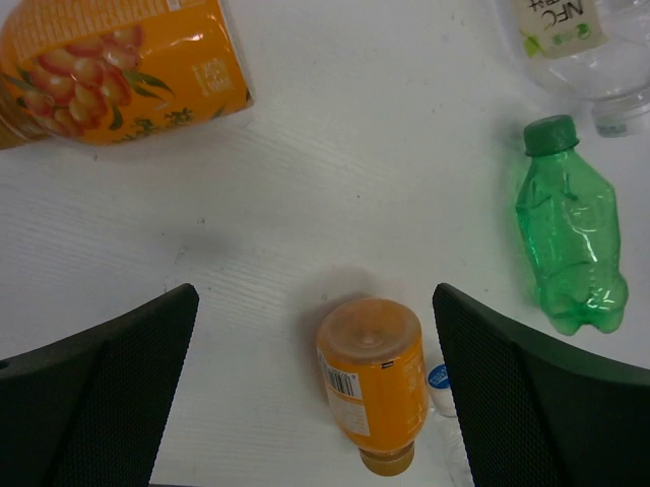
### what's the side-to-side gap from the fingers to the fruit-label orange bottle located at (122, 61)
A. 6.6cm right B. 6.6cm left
B.

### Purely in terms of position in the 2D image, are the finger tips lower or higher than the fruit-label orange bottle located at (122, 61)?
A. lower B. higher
A.

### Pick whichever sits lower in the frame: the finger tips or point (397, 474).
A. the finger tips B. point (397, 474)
B.

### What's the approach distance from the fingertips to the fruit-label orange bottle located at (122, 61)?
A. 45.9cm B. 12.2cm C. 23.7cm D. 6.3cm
D.

